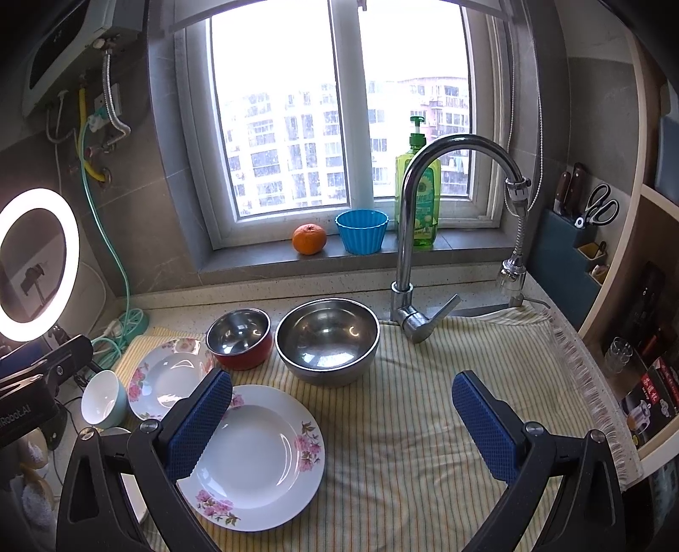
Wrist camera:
> Guess how far the striped cloth located at (425,425) is from the lens.
300 mm
> What's the range from the camera to the faucet located at (405,240)?
360 mm
> What is the distance between the faucet located at (405,240) and the striped cloth located at (425,425), measured point to point?
253 mm
> What's the depth to the spot at (461,167)?
599 mm
> Compute the norm of the vector from the spot at (461,167) to the spot at (406,124).
198 mm
